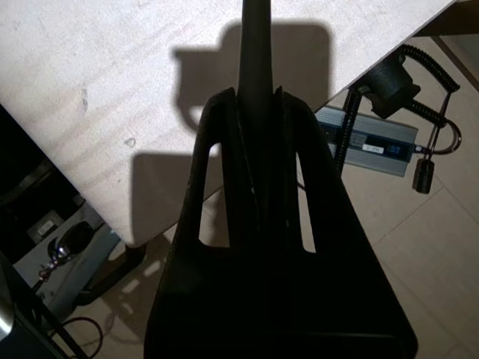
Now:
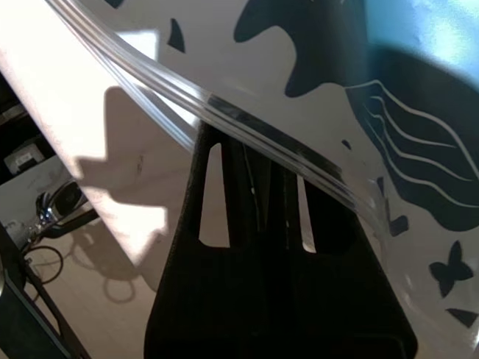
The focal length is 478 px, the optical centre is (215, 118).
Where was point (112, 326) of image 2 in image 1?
out of view
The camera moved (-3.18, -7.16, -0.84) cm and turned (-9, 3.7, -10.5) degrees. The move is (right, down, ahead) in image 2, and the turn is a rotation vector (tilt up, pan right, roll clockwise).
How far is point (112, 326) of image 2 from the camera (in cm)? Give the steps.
In image 1: out of view, so can't triangulate
Depth by eye ≈ 112.2 cm
